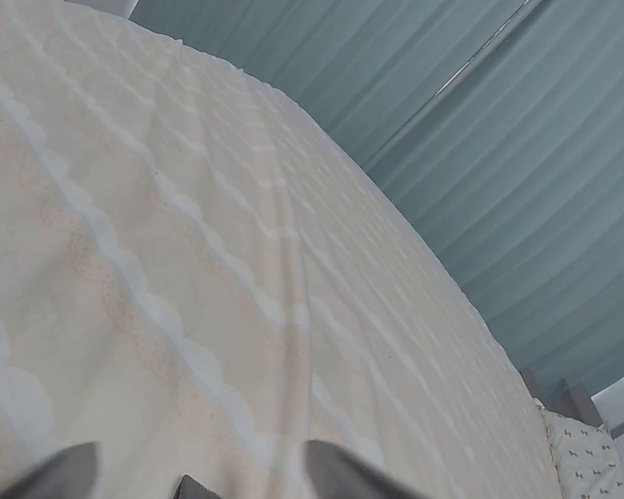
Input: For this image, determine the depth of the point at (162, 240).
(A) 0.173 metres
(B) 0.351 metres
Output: (A) 0.173 metres
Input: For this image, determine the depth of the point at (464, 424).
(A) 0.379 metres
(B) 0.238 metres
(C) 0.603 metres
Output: (A) 0.379 metres
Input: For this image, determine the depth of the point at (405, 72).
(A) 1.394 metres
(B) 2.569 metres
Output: (A) 1.394 metres
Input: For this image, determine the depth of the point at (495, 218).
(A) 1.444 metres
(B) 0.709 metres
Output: (A) 1.444 metres
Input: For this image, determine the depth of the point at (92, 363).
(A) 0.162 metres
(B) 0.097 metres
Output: (B) 0.097 metres
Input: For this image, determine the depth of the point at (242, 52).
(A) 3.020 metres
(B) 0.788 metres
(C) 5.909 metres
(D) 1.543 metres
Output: (D) 1.543 metres
